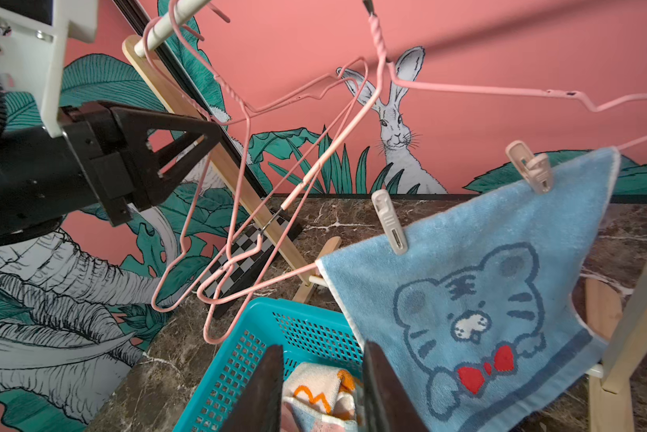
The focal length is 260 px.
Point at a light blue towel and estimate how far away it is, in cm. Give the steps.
Pixel: (475, 287)
Opposite edges: (465, 202), (545, 406)
Apparent size = √((545 − 465)² + (406 − 202)²) = 219 px
Physical size ≈ 21.5 cm
Depth = focal length × physical size ÷ apparent size = 260 × 21.5 ÷ 219 = 25.5 cm
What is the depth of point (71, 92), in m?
0.557
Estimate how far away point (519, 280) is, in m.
0.275
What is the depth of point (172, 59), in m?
0.693
